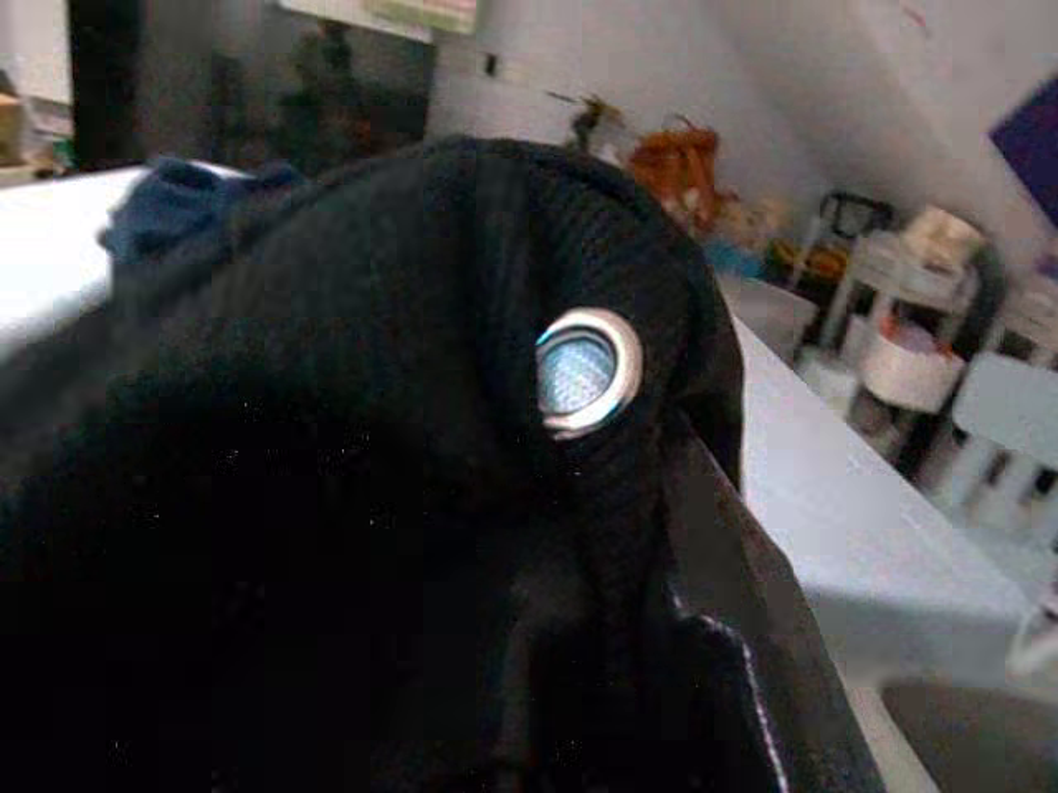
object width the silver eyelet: 1.0 centimetres
